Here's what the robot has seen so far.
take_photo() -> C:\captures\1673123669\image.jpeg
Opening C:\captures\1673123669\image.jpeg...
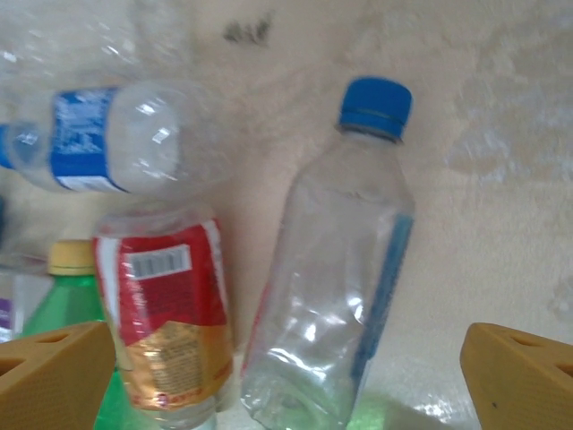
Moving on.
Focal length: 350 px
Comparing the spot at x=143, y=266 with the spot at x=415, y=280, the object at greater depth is the spot at x=415, y=280.
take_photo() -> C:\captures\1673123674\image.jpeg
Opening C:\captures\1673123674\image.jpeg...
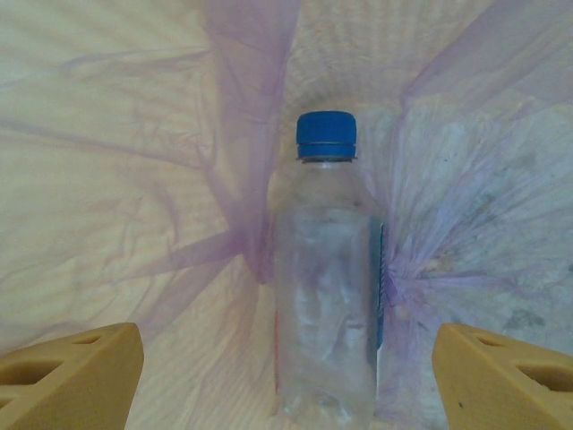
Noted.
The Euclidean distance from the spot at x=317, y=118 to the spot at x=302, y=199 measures 4 cm.
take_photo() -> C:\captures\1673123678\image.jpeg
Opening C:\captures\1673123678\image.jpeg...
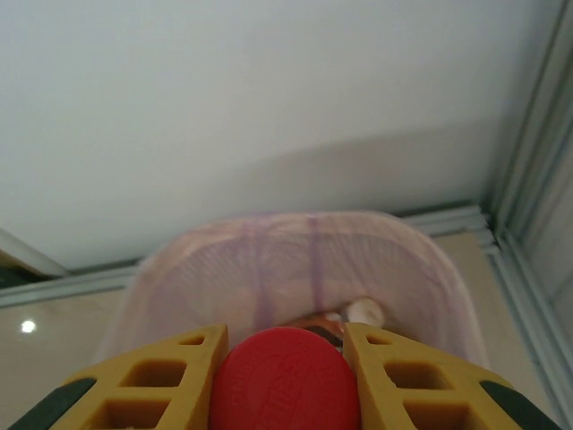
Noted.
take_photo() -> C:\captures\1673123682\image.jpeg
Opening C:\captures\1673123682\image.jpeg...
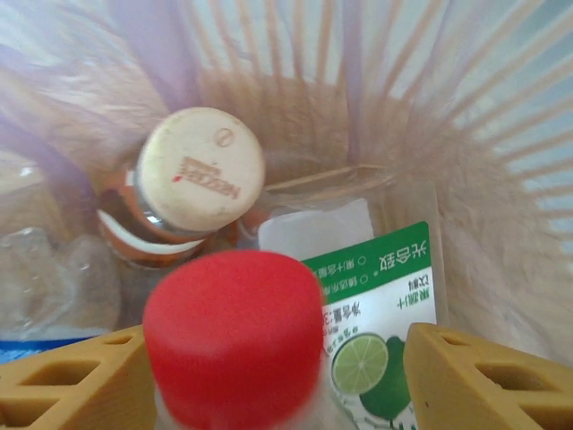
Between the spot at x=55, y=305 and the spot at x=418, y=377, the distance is 15 cm.
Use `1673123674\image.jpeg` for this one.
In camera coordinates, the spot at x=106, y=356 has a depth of 8 cm.
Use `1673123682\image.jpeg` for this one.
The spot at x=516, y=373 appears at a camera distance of 7 cm.
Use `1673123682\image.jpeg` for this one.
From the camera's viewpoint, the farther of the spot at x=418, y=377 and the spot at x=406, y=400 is the spot at x=406, y=400.
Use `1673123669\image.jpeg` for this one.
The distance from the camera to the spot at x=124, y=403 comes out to 20 cm.
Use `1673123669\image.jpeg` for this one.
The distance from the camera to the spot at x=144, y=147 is 16 cm.
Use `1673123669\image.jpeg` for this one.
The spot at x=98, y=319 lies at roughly 19 cm from the camera.
